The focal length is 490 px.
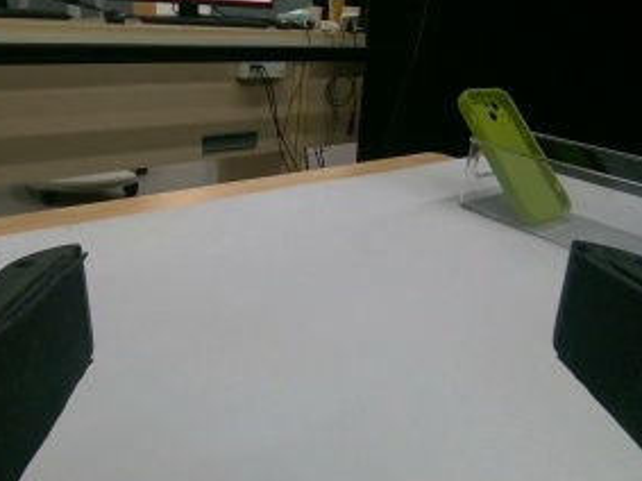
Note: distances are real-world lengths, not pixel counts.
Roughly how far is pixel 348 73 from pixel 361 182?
1.302 metres

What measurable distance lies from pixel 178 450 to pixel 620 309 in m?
0.187

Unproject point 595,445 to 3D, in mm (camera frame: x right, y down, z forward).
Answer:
(127, 95, 244)

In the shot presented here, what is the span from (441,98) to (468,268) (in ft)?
3.654

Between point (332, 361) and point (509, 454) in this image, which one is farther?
point (332, 361)

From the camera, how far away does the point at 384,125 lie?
1588mm

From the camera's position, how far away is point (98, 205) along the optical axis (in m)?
0.501

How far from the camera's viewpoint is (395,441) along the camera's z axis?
0.758 ft

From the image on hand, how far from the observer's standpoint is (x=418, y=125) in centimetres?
149.3

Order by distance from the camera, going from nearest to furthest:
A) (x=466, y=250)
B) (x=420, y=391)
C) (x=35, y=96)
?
(x=420, y=391)
(x=466, y=250)
(x=35, y=96)

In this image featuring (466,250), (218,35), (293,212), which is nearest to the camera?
(466,250)

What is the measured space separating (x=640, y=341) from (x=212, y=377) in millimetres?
214

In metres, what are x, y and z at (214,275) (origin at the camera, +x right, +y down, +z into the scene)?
(-0.078, 0.026, 0.354)

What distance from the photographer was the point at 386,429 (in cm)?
23.7

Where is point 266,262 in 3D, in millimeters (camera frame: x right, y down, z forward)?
(-43, 17, 382)

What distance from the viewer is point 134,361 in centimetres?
26.0

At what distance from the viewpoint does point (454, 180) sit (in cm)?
62.6

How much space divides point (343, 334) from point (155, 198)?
0.320 m

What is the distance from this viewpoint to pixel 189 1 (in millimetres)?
1685

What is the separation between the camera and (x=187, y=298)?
323 mm

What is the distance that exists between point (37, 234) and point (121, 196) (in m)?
1.788

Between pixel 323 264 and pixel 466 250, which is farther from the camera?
pixel 466 250

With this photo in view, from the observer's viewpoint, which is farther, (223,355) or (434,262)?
(434,262)
